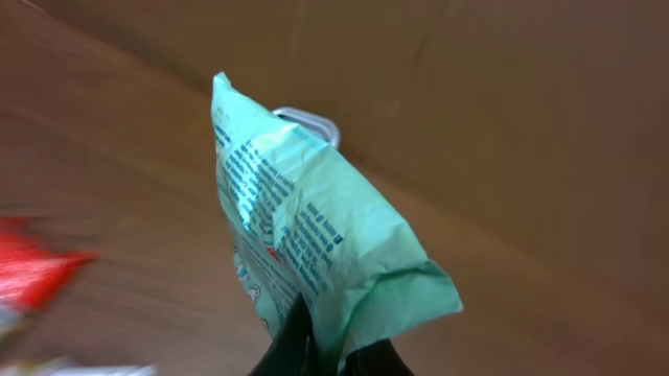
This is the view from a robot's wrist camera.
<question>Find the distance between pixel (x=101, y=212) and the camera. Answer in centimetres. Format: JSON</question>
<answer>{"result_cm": 36.7}</answer>
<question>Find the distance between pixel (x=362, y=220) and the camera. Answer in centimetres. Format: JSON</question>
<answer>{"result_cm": 7.6}</answer>
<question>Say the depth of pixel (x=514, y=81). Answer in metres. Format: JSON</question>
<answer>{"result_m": 0.344}</answer>
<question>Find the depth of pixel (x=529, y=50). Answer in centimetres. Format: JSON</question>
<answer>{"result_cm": 31.7}</answer>
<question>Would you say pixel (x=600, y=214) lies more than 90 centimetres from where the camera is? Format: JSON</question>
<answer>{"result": false}</answer>
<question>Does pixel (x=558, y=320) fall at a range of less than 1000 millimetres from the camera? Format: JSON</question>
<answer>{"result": true}</answer>
